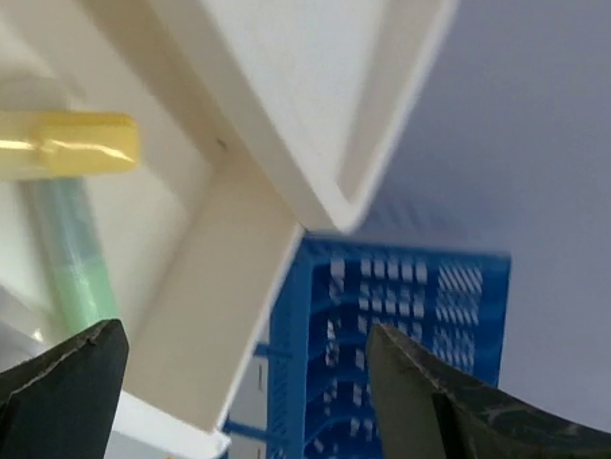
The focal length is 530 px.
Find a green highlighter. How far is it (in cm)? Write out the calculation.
Position in the image: (72, 245)
Opposite edges: (47, 259), (99, 245)
Size in pixels = √((99 − 47)² + (259 − 245)²) = 54 px
Physical size ≈ 2.2 cm
Depth = focal length × physical size ÷ size in pixels = 530 × 2.2 ÷ 54 = 21.6 cm
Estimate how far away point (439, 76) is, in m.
0.512
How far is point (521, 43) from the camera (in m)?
0.452
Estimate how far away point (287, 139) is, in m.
0.221
